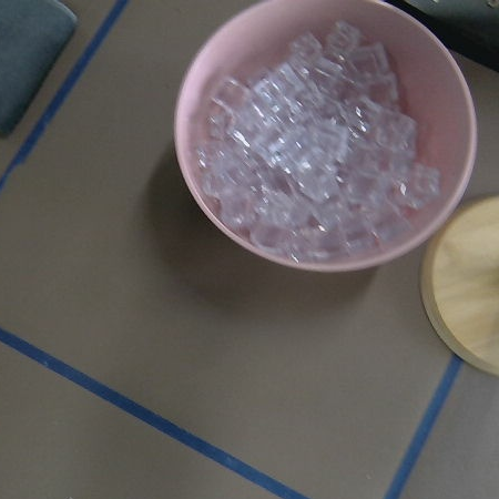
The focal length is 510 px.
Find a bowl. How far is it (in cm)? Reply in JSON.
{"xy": [253, 41], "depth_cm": 37.7}
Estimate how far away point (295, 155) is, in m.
0.379
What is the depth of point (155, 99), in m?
0.449
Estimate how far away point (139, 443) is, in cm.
40.3
